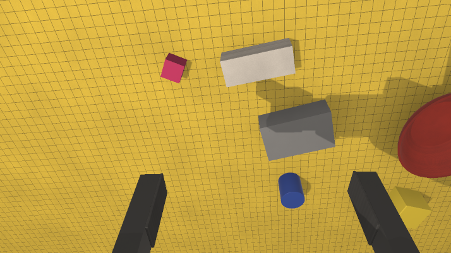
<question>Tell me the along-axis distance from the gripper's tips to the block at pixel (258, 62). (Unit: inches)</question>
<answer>Roughly 7.0 inches.</answer>
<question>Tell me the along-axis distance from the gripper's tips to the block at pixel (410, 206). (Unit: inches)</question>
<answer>Roughly 6.2 inches.</answer>
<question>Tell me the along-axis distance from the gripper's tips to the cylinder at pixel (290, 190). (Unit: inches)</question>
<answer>Roughly 6.4 inches.</answer>
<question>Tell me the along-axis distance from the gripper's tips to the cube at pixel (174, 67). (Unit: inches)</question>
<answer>Roughly 7.3 inches.</answer>
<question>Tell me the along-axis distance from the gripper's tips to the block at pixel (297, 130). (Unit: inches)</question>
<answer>Roughly 6.8 inches.</answer>
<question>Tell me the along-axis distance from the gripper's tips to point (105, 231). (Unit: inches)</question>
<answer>Roughly 7.8 inches.</answer>
